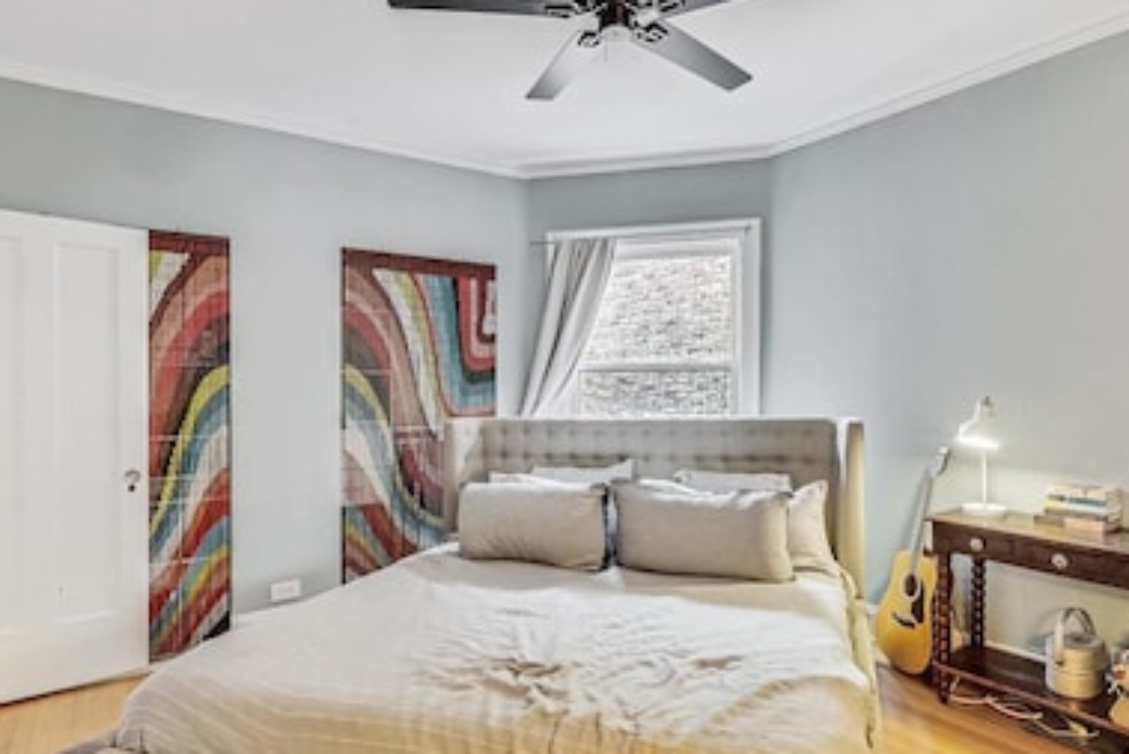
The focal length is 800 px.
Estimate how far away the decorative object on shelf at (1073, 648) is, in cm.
298.0
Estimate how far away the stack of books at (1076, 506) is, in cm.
300.4
